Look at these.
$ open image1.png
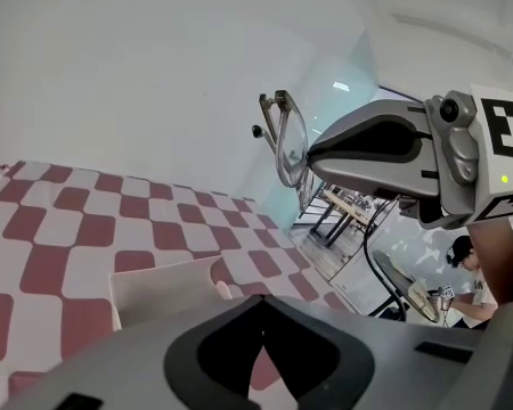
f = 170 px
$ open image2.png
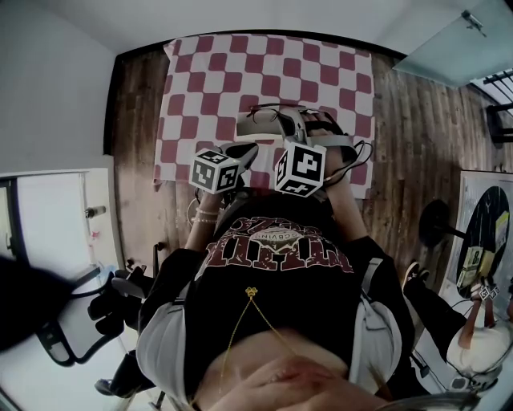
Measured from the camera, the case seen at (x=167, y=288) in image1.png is 21.0 centimetres away.
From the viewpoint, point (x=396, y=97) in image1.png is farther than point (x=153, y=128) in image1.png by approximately 72.9 centimetres.
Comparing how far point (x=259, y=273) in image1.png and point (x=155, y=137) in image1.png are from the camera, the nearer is point (x=259, y=273) in image1.png.
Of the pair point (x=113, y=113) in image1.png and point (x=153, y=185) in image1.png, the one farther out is point (x=113, y=113) in image1.png.
